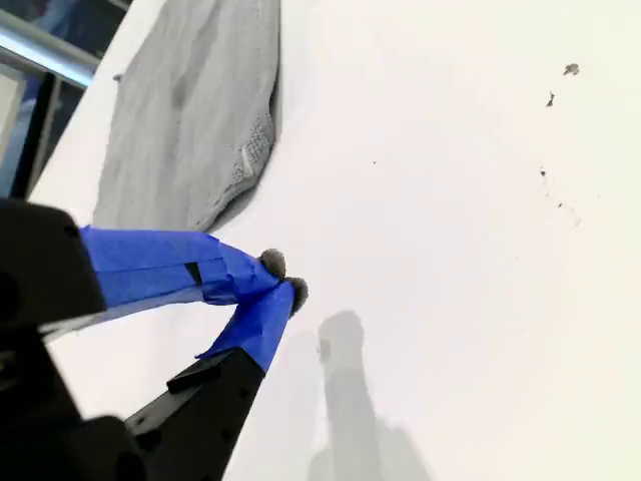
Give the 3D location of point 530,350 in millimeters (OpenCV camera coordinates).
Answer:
(48, 26, 106)

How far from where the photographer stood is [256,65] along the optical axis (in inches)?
9.99

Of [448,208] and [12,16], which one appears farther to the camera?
[12,16]

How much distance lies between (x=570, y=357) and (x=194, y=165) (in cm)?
23.6

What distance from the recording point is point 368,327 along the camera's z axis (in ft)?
0.478

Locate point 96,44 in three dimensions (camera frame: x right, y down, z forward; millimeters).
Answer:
(-1264, -1085, 2527)

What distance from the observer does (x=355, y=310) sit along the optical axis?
15.2 cm

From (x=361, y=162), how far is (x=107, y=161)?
331 millimetres

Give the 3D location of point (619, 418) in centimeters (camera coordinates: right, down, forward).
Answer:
(5.9, 3.5, 9.0)

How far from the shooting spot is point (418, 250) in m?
0.139

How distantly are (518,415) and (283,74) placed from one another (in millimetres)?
193

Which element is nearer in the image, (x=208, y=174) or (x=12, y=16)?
(x=208, y=174)

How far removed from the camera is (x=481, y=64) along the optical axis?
0.140 m

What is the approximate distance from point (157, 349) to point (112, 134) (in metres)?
0.268

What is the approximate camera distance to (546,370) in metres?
0.102

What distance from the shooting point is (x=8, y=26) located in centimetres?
224.7

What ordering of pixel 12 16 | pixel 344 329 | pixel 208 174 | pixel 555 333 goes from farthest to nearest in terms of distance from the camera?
pixel 12 16
pixel 208 174
pixel 344 329
pixel 555 333

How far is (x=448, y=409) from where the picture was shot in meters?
0.118

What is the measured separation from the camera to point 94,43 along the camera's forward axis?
2.518 metres

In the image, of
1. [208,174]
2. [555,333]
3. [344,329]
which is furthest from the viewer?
[208,174]

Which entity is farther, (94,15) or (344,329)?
(94,15)

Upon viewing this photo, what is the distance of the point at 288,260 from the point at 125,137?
0.280 metres

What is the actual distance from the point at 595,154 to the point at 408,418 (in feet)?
0.271
